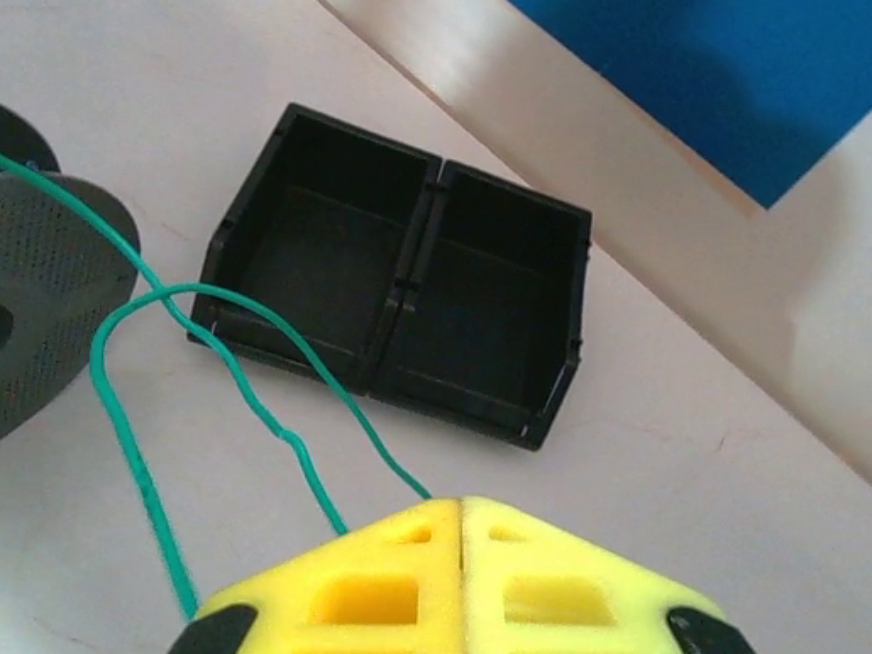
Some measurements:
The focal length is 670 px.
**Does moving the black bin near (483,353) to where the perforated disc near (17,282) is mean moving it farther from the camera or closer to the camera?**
closer

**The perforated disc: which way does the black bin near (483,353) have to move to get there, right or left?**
left

